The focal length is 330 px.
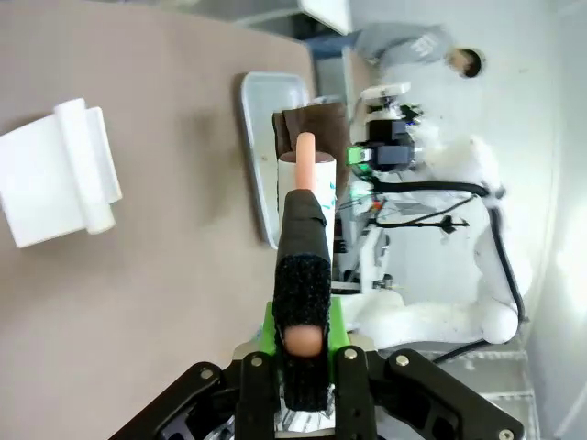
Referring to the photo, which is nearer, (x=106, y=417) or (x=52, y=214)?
(x=52, y=214)

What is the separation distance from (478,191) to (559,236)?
132.57 inches

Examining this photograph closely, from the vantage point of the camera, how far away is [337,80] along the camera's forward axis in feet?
10.781

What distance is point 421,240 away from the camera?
383.2 cm

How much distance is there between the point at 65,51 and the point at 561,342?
3738 millimetres

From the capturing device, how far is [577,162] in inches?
92.52

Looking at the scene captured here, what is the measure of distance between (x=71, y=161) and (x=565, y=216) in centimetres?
383.6

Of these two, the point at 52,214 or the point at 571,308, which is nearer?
the point at 52,214

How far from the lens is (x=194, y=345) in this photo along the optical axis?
482mm

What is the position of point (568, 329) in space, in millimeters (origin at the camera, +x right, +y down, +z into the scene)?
(2536, 873, 2316)

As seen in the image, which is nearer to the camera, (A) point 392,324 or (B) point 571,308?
(A) point 392,324

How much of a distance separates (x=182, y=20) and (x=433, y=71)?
350.9 centimetres

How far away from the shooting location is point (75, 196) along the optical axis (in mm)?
232

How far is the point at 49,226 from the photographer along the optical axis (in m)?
0.232

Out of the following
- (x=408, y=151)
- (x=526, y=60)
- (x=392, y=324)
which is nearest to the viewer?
(x=408, y=151)

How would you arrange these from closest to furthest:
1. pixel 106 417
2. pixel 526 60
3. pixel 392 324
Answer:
pixel 106 417 → pixel 392 324 → pixel 526 60

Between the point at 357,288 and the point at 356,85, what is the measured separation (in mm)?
1369

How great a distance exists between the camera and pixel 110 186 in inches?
9.67

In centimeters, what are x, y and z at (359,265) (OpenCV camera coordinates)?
(41.3, 19.3, 224.5)

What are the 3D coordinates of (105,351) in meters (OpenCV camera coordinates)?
(-0.228, 0.134, 0.326)

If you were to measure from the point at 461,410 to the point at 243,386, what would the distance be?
0.219 feet

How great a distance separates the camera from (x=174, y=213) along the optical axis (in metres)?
0.440

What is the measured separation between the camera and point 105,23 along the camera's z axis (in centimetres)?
28.6
